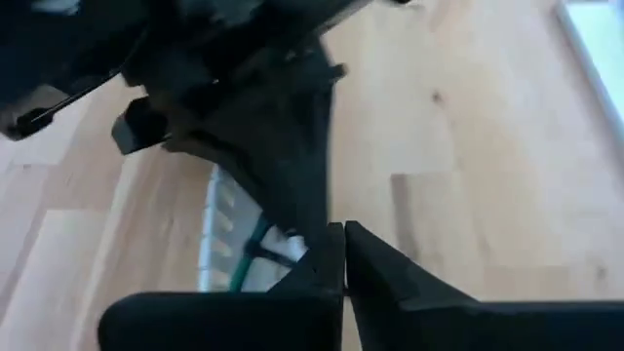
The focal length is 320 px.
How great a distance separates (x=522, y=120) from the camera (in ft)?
0.68

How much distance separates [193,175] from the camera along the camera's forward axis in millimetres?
208

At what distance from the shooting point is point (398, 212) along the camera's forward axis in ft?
0.61

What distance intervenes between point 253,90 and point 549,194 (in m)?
0.18

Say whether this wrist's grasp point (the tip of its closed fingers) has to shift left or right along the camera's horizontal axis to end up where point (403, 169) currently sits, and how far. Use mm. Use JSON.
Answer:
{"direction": "right", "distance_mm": 46}

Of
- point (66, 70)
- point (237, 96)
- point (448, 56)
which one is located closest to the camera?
point (66, 70)

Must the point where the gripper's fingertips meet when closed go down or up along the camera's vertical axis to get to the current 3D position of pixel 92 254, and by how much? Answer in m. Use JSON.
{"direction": "down", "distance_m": 0.029}

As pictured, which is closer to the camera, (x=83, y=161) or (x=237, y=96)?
(x=237, y=96)

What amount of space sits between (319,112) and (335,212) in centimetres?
7.2

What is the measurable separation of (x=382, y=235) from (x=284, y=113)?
9.6 cm

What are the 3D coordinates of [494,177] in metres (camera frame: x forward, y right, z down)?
(0.190, 0.110, 0.001)

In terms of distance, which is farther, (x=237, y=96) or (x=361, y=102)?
(x=361, y=102)

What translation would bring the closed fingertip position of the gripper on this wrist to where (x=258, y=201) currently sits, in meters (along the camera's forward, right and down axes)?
(0.041, -0.036, -0.007)

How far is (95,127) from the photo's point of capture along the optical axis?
23.2 cm

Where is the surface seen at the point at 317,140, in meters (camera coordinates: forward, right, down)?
(0.140, 0.002, -0.016)

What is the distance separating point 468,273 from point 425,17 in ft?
0.66

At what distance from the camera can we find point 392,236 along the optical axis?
180 mm

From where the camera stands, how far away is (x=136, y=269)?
7.23 inches

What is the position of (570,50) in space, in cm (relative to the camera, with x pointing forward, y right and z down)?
(22.7, 18.7, -9.2)

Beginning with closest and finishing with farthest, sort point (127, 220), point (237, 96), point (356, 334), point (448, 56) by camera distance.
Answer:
point (237, 96) < point (356, 334) < point (127, 220) < point (448, 56)

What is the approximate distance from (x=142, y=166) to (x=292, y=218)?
0.428 ft

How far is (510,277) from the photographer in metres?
0.17

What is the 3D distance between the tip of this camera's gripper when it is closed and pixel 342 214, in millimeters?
80

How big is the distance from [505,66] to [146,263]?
273 millimetres

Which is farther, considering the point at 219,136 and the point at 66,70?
the point at 219,136

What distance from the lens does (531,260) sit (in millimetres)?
168

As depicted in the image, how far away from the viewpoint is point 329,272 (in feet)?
0.22
